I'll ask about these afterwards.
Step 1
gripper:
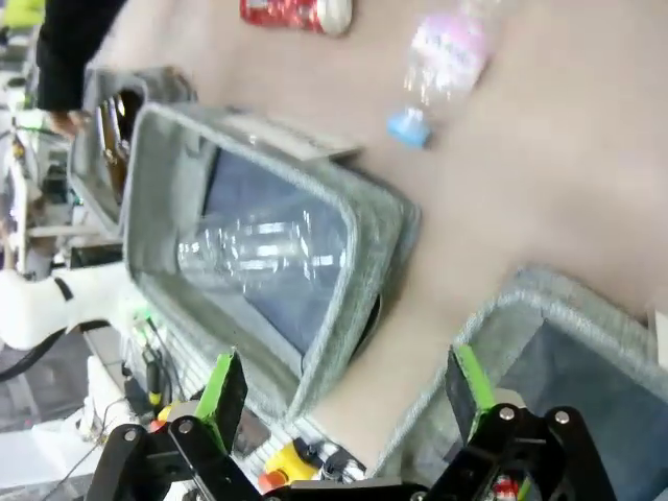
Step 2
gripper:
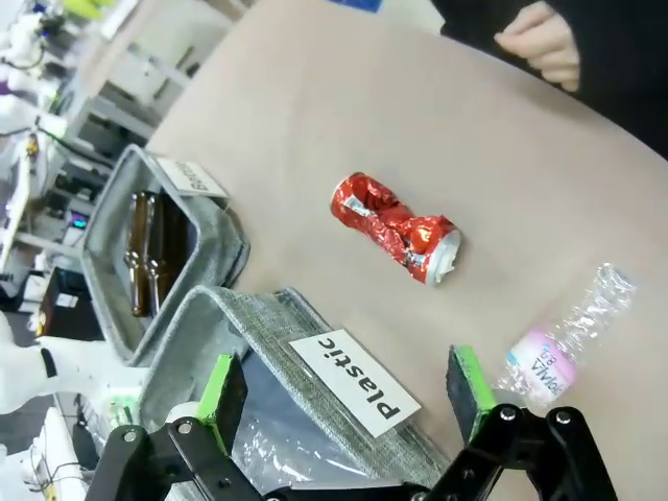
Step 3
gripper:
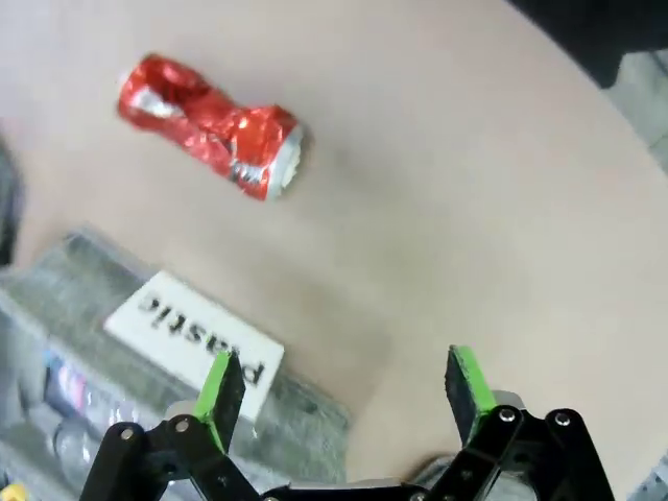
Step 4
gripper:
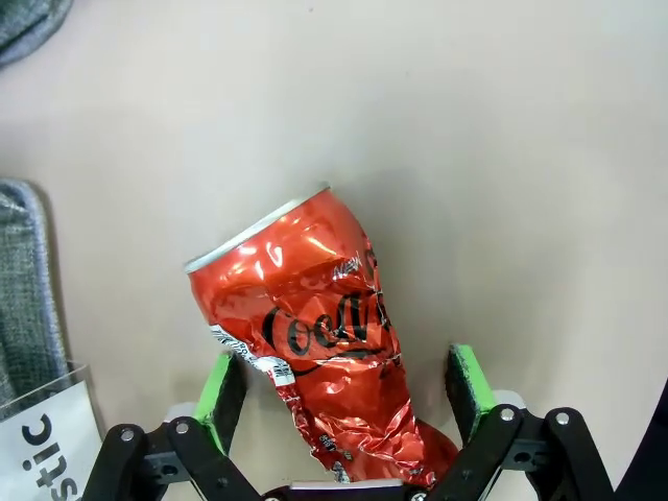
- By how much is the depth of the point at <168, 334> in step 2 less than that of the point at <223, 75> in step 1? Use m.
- 0.082m
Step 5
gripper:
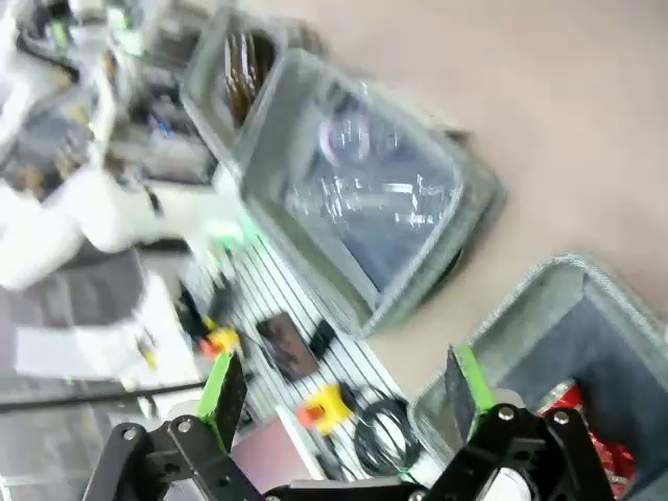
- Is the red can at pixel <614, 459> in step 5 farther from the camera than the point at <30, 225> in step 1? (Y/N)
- N
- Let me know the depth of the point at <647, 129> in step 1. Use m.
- 0.192m
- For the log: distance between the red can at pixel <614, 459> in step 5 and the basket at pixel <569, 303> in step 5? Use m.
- 0.158m
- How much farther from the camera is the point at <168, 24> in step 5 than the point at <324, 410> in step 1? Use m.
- 1.309m
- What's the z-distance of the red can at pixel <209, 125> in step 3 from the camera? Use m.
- 0.210m
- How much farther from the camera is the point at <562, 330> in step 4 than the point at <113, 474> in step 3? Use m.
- 0.076m
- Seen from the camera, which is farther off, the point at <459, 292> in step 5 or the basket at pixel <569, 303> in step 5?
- the point at <459, 292> in step 5
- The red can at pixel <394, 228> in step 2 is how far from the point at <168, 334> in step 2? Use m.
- 0.236m
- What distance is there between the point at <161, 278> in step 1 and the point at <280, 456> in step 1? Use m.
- 0.345m
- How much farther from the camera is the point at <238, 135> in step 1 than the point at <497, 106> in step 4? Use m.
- 0.153m
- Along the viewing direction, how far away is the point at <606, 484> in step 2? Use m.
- 0.062m
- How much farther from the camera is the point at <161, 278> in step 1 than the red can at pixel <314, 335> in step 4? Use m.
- 0.338m
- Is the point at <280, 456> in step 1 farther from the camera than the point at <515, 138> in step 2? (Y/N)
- Y
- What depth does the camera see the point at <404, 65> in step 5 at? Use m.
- 0.433m
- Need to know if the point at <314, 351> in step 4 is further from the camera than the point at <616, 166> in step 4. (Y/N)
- N
